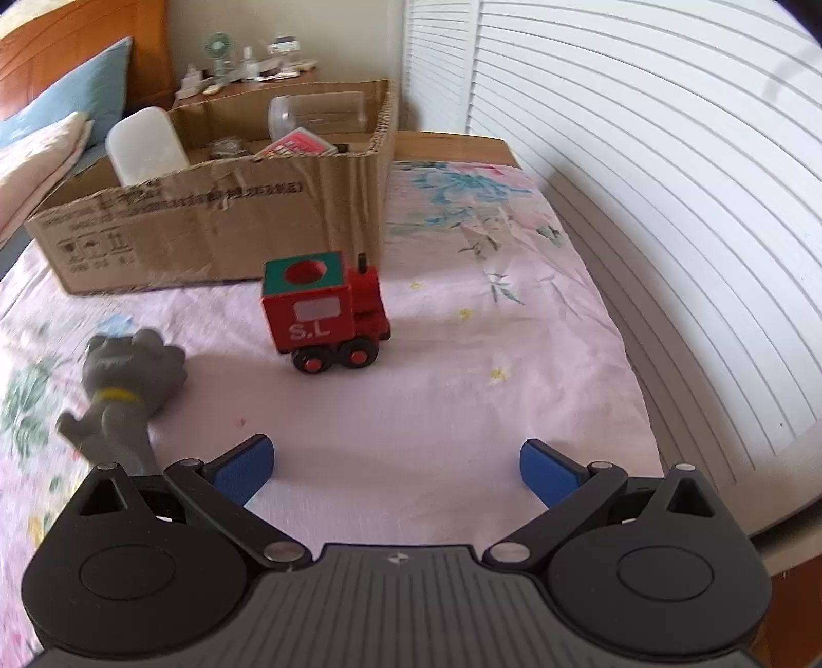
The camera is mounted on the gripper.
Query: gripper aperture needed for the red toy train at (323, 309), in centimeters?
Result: approximately 5.0 cm
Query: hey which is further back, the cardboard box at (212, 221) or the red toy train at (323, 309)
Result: the cardboard box
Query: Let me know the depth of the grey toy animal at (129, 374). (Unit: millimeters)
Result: approximately 134 mm
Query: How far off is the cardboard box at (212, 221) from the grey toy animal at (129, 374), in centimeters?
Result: approximately 9.3 cm
